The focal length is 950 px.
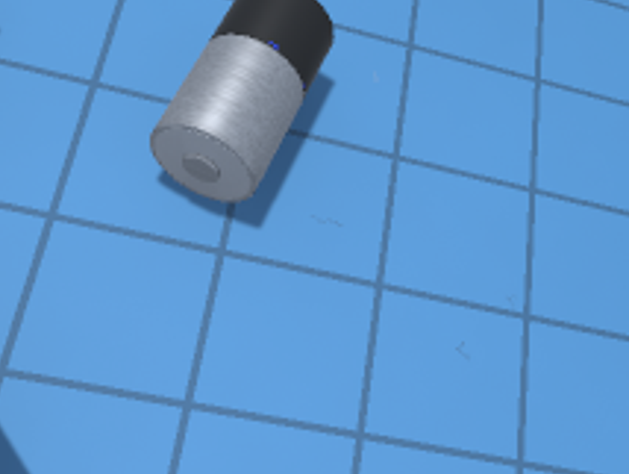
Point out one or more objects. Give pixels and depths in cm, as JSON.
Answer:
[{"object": "battery", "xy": [245, 89], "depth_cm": 21.8}]

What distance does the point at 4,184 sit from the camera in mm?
225

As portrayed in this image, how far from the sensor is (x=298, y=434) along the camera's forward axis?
0.208m

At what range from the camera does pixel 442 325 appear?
0.227 metres

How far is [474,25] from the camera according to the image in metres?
0.276

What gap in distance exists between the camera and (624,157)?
0.262 metres

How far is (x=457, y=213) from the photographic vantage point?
9.57 inches
